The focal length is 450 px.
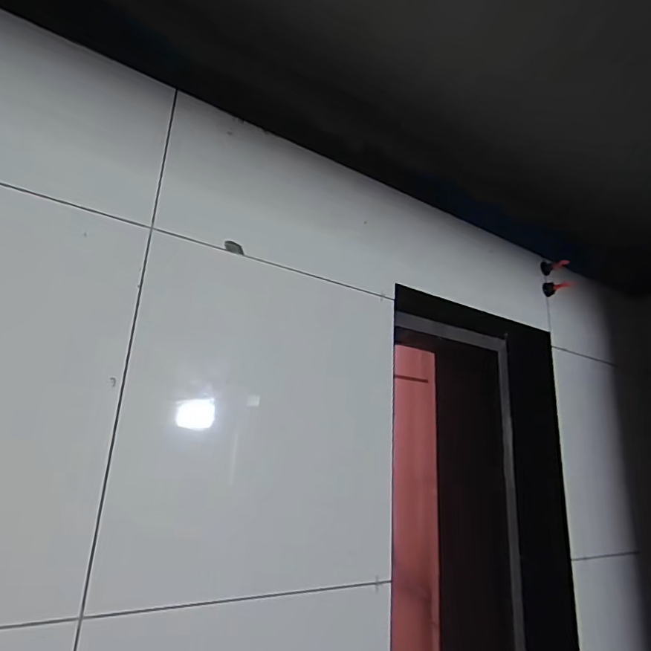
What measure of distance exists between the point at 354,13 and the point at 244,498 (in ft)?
2.478

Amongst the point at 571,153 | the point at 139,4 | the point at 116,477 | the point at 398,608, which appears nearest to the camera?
the point at 116,477

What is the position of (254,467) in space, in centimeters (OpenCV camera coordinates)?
(-9.3, 18.6, 59.5)

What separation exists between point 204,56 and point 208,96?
0.059 metres

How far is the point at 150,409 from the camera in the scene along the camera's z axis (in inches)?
21.77

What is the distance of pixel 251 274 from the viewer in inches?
23.95

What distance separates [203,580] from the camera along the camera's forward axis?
0.544m

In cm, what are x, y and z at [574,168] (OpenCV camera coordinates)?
(47.3, -29.8, 86.0)

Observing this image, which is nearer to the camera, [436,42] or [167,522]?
[167,522]

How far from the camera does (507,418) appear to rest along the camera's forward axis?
959mm

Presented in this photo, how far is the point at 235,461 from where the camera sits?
1.933 ft

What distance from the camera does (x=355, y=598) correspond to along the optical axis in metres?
0.591

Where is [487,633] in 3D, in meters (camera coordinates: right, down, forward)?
(0.310, 0.591, 0.868)

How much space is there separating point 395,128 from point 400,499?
2292mm

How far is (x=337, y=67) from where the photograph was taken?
76.9cm

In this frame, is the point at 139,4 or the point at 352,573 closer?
the point at 352,573

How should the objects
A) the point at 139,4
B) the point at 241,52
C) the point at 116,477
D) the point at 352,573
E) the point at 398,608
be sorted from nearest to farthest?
the point at 116,477 → the point at 352,573 → the point at 139,4 → the point at 241,52 → the point at 398,608

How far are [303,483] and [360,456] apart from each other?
8.6 centimetres

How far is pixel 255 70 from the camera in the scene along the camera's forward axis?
0.780m

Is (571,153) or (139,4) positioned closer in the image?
(139,4)

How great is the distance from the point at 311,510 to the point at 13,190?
0.503m

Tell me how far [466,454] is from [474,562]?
0.711 ft

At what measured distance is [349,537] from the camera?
0.595 meters
